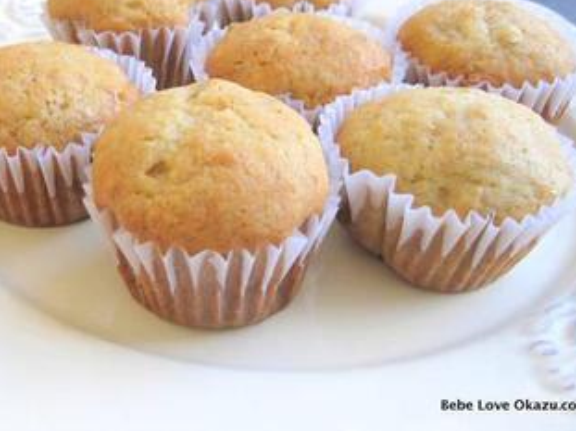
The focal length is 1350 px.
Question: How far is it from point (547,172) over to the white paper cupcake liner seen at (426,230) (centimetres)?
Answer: 3.6

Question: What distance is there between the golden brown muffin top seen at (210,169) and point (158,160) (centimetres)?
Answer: 1.5

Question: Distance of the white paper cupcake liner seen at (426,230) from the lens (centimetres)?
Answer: 36.2

